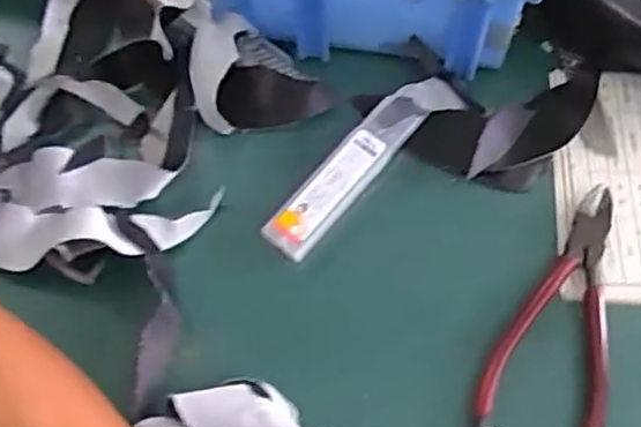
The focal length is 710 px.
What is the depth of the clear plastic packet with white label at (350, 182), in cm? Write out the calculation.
Opposite edges: (413, 97), (277, 248)
True size ~ 11.2 cm
Size in the image = sqrt((413 - 277)**2 + (248 - 97)**2) = 203 px
Depth = focal length * true size / size in the image = 710 * 11.2 / 203 = 39.2 cm
